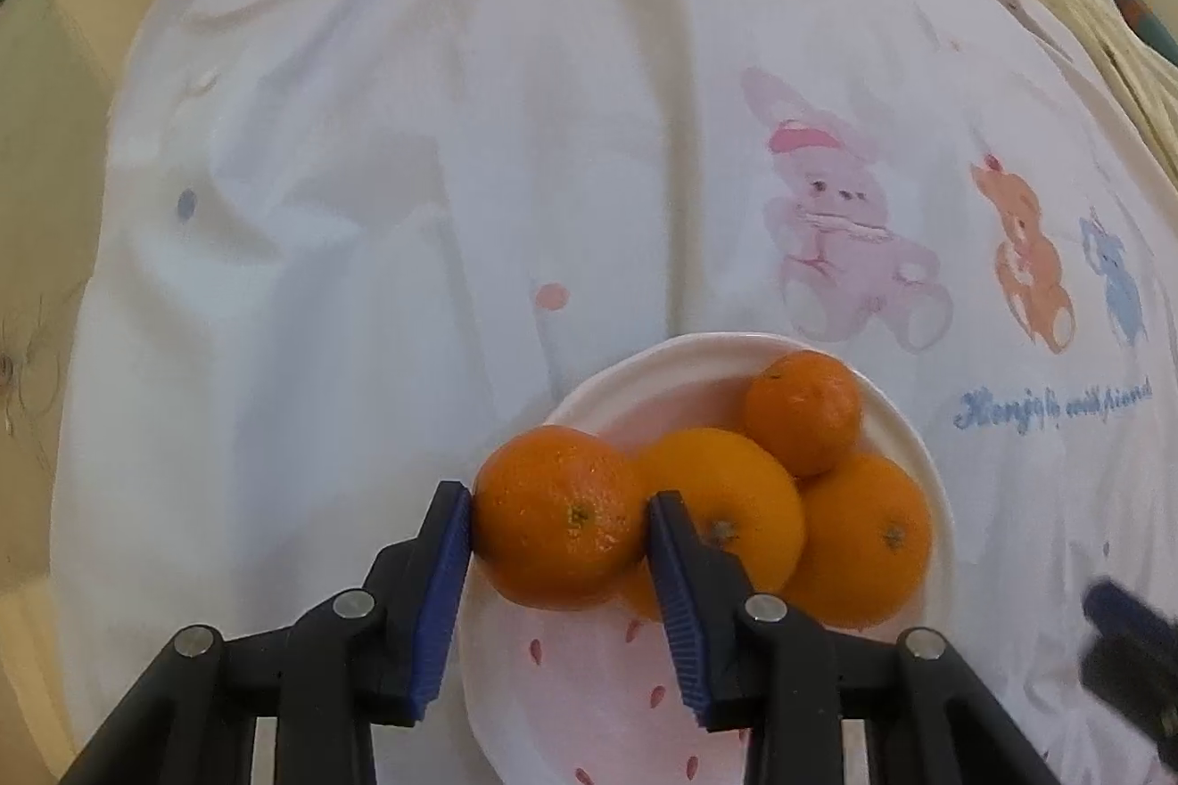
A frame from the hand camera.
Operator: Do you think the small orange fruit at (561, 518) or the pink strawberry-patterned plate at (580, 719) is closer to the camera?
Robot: small orange fruit
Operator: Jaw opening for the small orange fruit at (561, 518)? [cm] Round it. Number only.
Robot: 4
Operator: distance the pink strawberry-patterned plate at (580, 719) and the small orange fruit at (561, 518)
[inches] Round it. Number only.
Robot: 4
